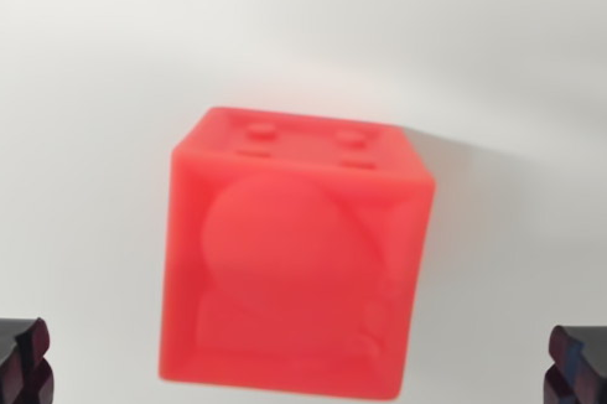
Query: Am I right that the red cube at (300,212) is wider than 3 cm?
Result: Yes.
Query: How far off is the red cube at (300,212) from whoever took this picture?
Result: 12.9 cm.
